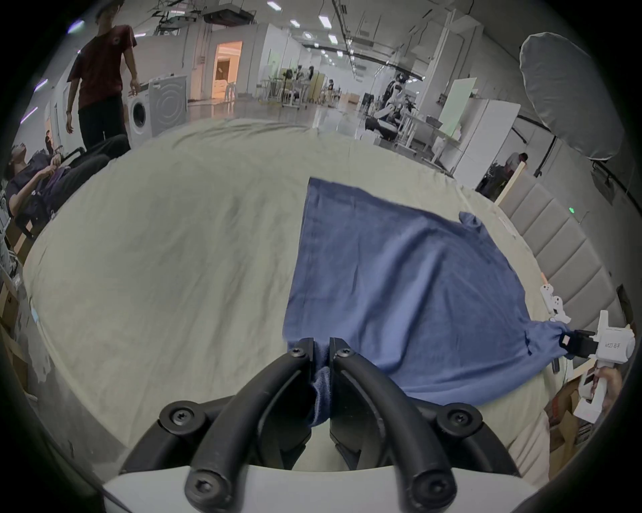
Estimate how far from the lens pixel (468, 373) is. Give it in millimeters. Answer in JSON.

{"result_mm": 189}

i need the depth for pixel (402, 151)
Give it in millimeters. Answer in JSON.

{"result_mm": 3092}

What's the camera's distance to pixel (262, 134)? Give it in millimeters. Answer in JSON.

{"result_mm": 611}

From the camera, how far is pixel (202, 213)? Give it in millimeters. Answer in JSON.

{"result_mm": 283}

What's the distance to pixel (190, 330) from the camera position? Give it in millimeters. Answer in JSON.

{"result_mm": 169}

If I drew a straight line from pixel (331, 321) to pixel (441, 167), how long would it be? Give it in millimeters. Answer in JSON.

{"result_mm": 4343}

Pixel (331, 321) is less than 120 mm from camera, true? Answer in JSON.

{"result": false}

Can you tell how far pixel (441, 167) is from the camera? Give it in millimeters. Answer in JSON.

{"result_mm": 3172}

